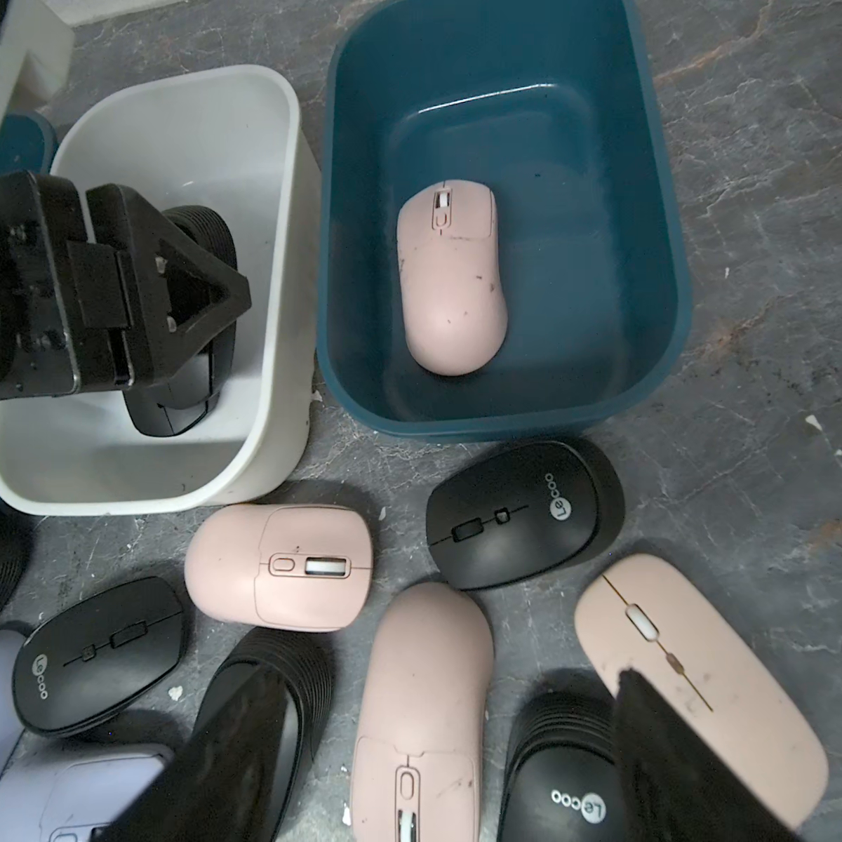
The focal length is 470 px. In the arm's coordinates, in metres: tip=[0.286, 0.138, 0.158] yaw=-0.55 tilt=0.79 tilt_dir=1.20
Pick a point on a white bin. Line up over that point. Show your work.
White bin: pixel (286, 256)
Spot straight below the gripper: (511, 628)
Gap right in the picture ≈ -0.104 m
Gap up in the picture ≈ 0.167 m
Picture right, in the arm's axes = (cos(yaw), sin(yaw)) = (cos(-0.55), sin(-0.55)) = (0.853, -0.523)
Picture up, in the arm's axes = (-sin(yaw), cos(yaw)) = (0.523, 0.853)
Move = gap right × picture right + gap up × picture up = -0.104 × (0.853, -0.523) + 0.167 × (0.523, 0.853) = (-0.001, 0.197) m
Target = tip + move = (0.286, 0.138) + (-0.001, 0.197) = (0.285, 0.335) m
Length of the move = √((-0.001)² + 0.197²) = 0.197 m
Lined up before the move (within 0.02 m)? 0.197 ≥ 0.02, so no
